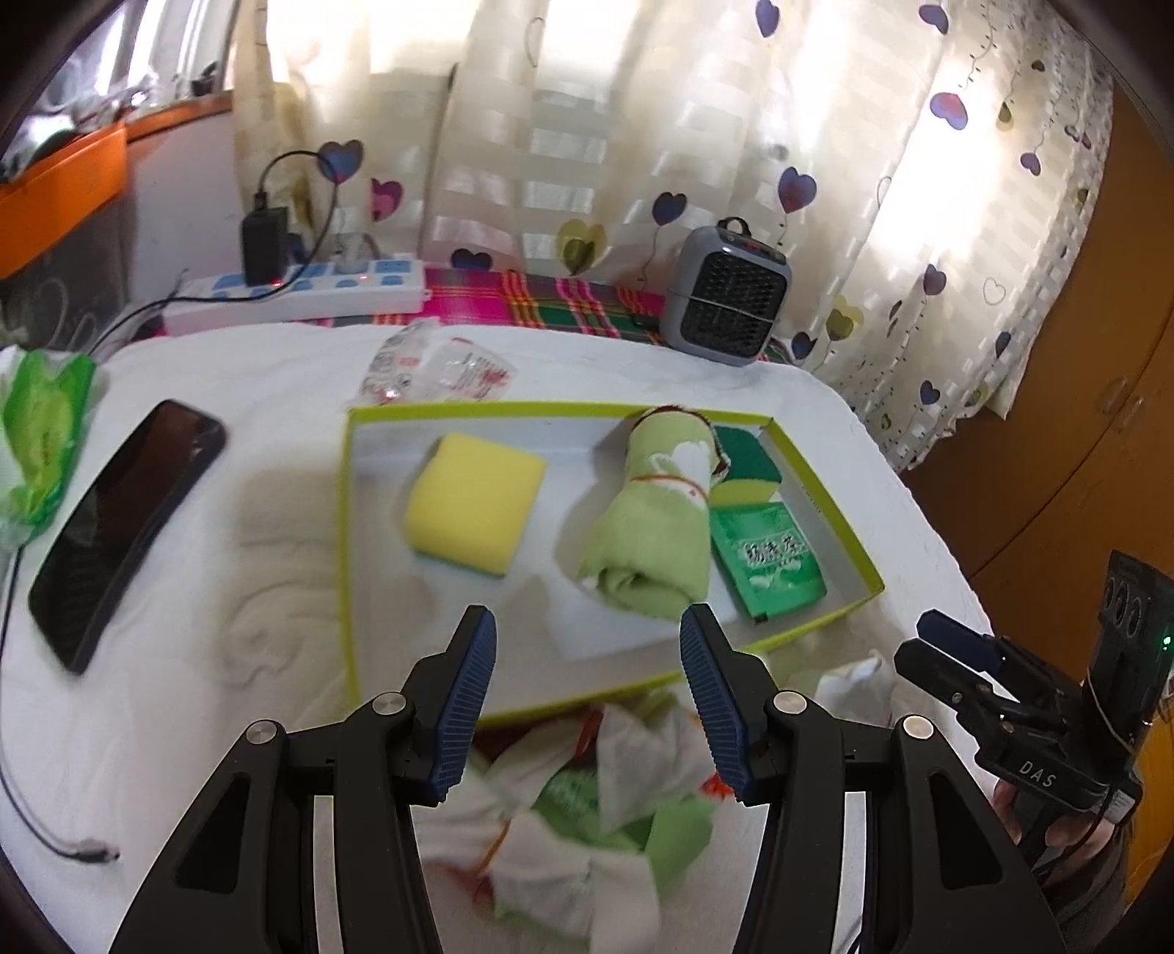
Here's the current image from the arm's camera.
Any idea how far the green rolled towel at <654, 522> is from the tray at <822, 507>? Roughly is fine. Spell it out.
Six inches.
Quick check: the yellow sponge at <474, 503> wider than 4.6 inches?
Nope.
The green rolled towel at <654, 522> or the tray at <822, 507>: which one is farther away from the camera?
The tray.
